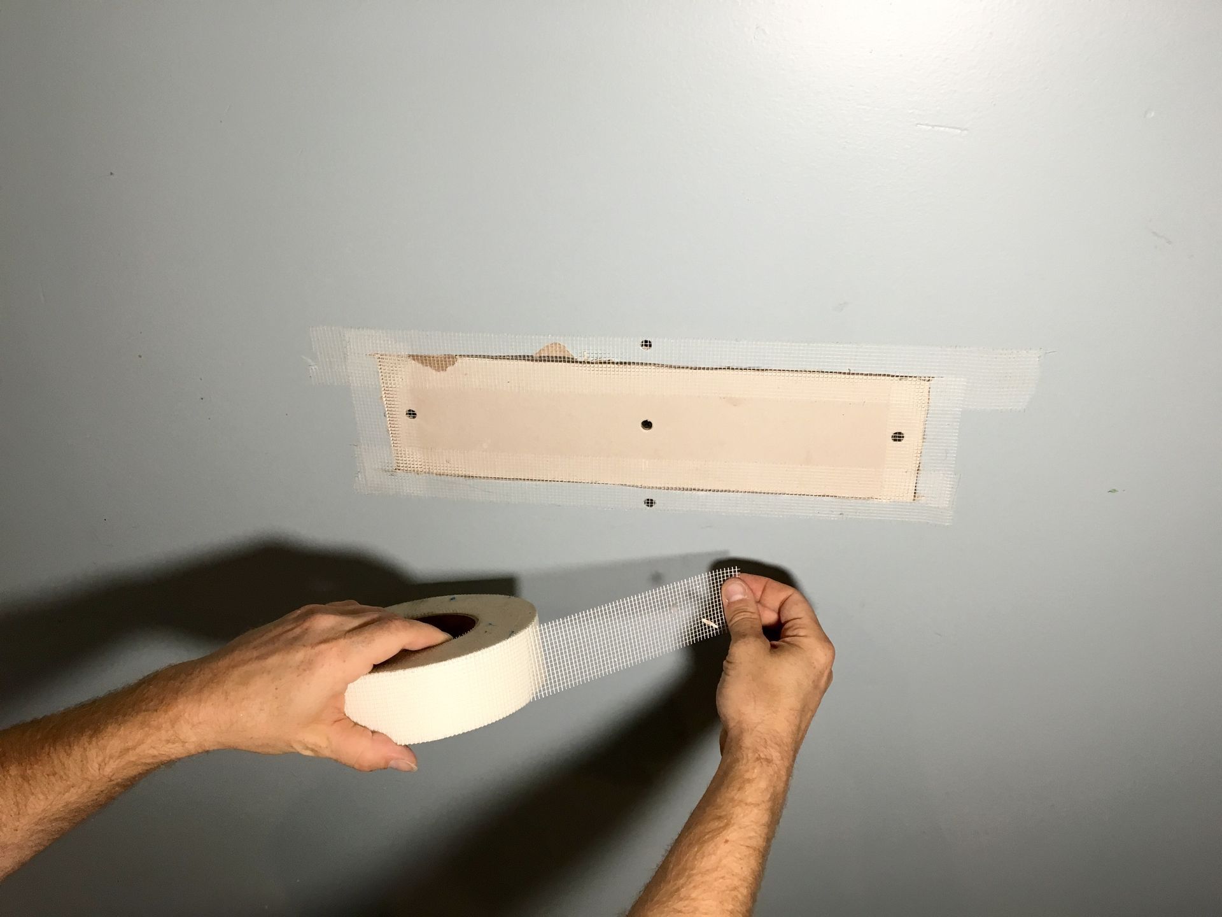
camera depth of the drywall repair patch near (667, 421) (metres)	0.73
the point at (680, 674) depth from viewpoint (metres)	0.85
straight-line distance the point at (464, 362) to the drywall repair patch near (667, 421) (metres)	0.20
